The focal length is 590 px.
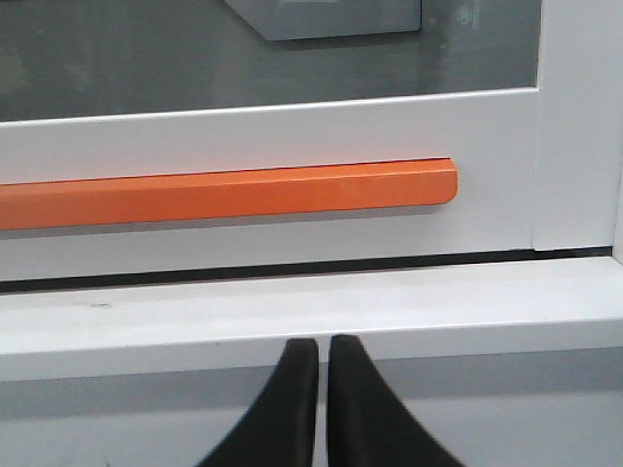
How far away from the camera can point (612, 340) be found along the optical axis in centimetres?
34.1

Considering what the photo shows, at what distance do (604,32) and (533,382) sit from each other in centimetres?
20.9

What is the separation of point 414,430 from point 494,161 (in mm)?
308

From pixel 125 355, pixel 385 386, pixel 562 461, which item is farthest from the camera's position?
pixel 562 461

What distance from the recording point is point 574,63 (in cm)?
34.0

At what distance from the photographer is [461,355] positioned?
0.352m

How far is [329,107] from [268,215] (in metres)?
0.077

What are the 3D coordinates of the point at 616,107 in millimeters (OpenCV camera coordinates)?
(181, -75, 349)

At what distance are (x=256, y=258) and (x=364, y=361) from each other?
0.955 ft

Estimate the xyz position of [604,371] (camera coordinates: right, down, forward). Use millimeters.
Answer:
(179, 84, 357)

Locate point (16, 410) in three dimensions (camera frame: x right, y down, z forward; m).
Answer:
(-0.180, 0.108, 0.365)

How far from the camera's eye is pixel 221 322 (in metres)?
0.353

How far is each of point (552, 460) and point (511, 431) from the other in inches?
1.47

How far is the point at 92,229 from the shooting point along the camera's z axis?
0.372m

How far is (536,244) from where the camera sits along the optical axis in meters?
0.385

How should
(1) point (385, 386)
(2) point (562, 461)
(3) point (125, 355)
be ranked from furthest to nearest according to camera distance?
(2) point (562, 461), (3) point (125, 355), (1) point (385, 386)

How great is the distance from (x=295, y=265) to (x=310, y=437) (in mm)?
309

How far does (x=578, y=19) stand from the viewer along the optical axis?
330mm

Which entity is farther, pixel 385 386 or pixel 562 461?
pixel 562 461

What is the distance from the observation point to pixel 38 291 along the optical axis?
38.8 centimetres

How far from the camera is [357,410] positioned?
87 mm

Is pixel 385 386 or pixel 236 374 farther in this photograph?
pixel 236 374
